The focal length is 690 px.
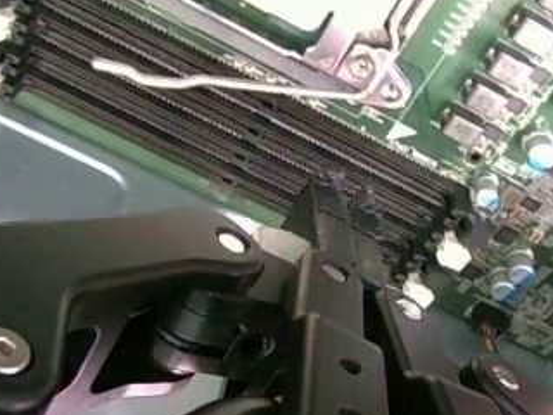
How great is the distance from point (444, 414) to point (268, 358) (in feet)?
0.09

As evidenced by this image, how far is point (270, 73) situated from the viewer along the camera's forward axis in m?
0.20

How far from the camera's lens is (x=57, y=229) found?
9.3cm

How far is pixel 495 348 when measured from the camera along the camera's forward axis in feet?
0.73

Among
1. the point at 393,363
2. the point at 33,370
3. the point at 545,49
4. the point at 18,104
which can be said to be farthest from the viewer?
the point at 18,104

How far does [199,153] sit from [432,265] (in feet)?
0.27

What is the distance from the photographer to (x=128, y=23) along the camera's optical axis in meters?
0.20

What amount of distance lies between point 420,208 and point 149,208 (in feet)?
0.28

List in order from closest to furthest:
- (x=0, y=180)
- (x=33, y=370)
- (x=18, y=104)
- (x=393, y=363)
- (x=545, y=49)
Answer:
(x=33, y=370)
(x=393, y=363)
(x=545, y=49)
(x=0, y=180)
(x=18, y=104)

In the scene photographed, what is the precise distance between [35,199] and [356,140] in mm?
96

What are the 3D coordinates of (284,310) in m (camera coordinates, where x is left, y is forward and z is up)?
(-0.001, 0.110, -0.017)

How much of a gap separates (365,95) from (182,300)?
0.11 m

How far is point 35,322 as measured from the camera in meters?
0.08

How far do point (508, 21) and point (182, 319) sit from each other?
0.410 feet

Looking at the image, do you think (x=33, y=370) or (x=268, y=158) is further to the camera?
(x=268, y=158)

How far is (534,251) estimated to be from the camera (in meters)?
0.22

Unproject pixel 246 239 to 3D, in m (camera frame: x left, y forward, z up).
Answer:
(0.005, 0.116, -0.005)

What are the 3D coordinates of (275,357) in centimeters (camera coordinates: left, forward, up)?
(0.0, 10.3, -2.3)

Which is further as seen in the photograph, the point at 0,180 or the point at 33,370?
the point at 0,180

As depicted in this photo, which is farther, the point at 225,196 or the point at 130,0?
the point at 225,196

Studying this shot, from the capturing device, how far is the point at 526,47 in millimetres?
178

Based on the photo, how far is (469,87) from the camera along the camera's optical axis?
0.19 metres

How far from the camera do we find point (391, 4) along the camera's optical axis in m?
0.18
